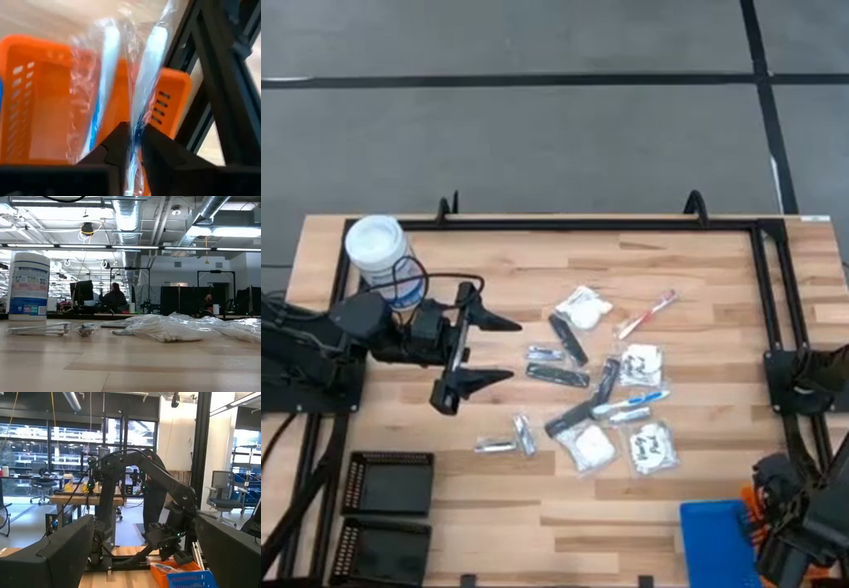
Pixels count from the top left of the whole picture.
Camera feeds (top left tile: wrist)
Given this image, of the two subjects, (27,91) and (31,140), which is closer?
(27,91)

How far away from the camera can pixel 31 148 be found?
149mm

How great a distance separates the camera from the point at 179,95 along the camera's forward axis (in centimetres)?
12.5

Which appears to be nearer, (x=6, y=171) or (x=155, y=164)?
(x=6, y=171)

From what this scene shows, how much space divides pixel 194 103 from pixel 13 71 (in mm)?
172

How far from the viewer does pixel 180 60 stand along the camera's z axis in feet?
0.52

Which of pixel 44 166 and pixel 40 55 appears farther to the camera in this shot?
pixel 40 55

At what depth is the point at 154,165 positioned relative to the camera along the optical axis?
78 mm

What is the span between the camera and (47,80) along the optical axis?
139 millimetres

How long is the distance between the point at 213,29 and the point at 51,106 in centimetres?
13.9

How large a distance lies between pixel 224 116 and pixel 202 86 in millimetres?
92

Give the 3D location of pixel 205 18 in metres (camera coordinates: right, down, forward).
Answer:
(0.057, -0.061, 0.139)

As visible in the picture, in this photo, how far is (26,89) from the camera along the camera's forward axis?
11.6cm

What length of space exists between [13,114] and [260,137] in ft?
0.44

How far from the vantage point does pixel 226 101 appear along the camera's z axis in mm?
108

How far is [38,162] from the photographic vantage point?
0.15 m

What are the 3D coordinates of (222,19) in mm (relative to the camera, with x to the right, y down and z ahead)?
(64, -54, 127)

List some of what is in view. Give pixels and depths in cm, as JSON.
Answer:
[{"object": "orange tray", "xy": [41, 103], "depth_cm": 14.2}]
